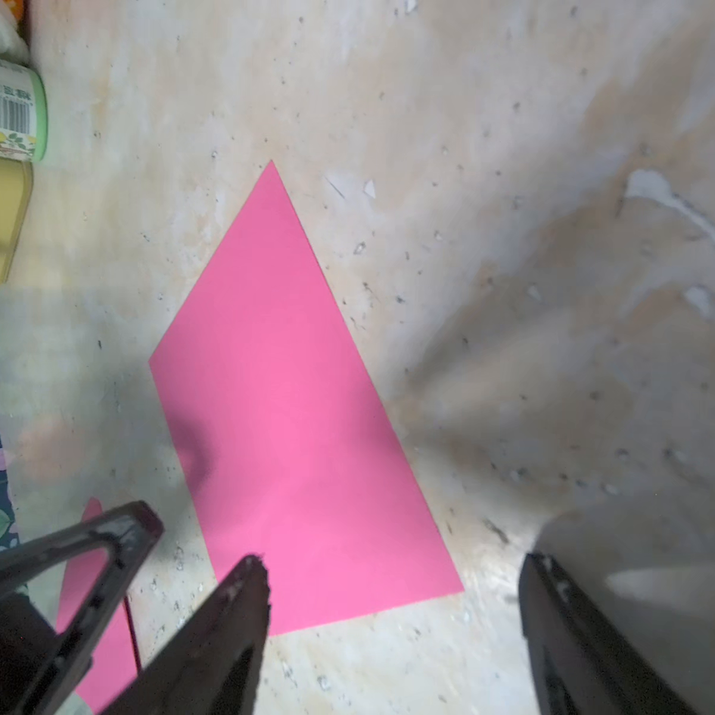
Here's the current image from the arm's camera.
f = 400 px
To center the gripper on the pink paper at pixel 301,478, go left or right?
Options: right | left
left
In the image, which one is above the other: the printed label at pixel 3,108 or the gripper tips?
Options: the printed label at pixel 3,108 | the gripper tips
the printed label at pixel 3,108
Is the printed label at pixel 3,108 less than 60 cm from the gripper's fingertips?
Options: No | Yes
Yes
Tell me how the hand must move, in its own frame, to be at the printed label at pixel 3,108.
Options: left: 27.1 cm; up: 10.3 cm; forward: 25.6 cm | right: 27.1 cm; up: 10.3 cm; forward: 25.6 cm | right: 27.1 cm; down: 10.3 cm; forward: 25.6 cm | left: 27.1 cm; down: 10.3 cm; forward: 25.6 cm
left: 27.1 cm; up: 10.3 cm; forward: 25.6 cm
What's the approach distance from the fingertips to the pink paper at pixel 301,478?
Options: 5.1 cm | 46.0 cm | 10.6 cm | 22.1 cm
5.1 cm
